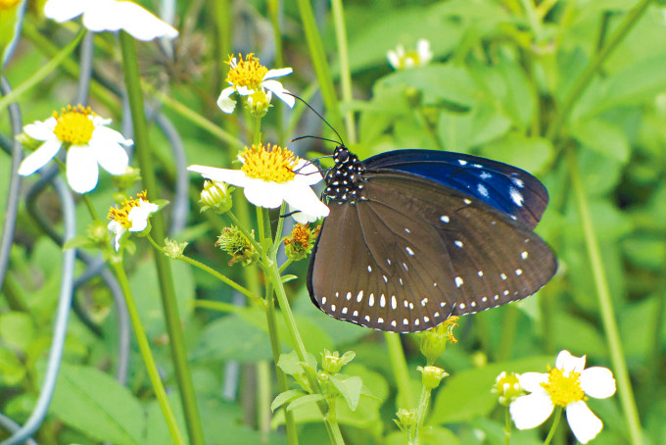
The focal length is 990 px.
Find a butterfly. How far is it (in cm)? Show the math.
Position in the image: (427, 238)
Endpoints: (313, 252), (535, 224)
Size in the image = sqrt((535 - 313)^2 + (252 - 224)^2) = 224 px
Physical size ≈ 5.7 cm
Distance from the camera = focal length * physical size / size in the image = 990 * 5.7 / 224 = 25.2 cm
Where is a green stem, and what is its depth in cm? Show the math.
Position in the image: (212, 272)
Endpoints: (146, 237), (262, 301)
Size in the image = sqrt((262 - 146)^2 + (301 - 237)^2) = 132 px
Physical size ≈ 2.7 cm
Distance from the camera = focal length * physical size / size in the image = 990 * 2.7 / 132 = 20.2 cm
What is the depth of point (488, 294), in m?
0.240
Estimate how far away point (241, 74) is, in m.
0.213
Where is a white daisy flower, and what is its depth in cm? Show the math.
Position in the image: (273, 180)
Endpoints: (188, 167), (327, 207)
Size in the image = sqrt((327 - 188)^2 + (207 - 167)^2) = 145 px
Physical size ≈ 3.0 cm
Distance from the camera = focal length * physical size / size in the image = 990 * 3.0 / 145 = 20.5 cm
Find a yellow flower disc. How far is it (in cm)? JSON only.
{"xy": [74, 125], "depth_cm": 20.3}
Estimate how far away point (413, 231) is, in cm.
26.6
